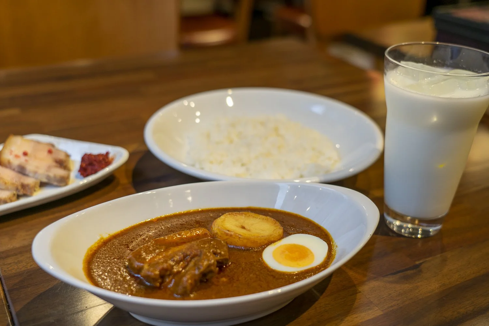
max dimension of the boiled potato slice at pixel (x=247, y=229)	57 mm.
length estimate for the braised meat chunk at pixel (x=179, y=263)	71 mm.
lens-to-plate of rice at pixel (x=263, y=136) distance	746 mm.
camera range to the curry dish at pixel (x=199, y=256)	494 mm.
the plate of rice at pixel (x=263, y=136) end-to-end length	258 mm.
